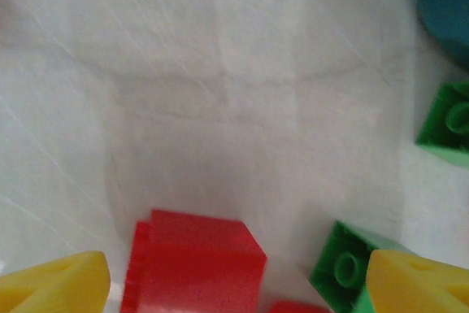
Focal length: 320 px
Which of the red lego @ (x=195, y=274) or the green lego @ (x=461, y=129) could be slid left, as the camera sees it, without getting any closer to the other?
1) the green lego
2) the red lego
2
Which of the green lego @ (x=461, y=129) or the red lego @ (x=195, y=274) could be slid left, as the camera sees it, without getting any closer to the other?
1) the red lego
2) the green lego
1
